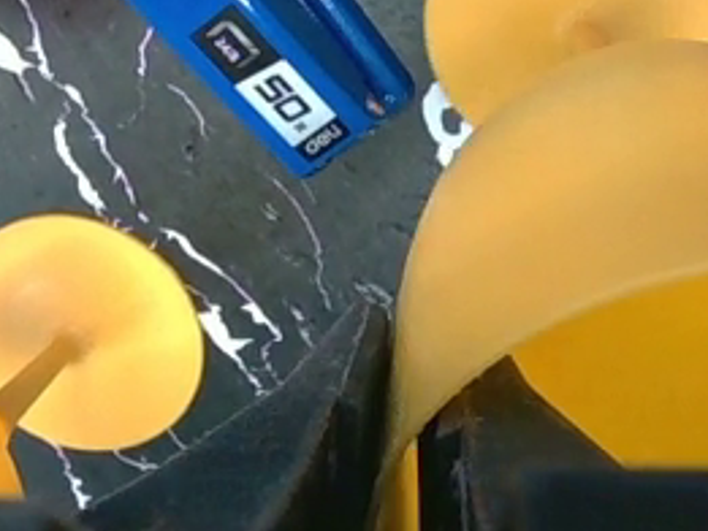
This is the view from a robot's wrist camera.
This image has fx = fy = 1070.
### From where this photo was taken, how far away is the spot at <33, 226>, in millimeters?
305 mm

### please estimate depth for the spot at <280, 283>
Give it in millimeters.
299 mm

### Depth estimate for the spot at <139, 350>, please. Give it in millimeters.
313 mm

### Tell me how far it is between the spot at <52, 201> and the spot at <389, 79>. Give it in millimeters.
104 mm

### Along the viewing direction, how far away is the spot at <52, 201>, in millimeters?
303 mm

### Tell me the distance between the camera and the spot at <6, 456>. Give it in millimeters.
237 mm

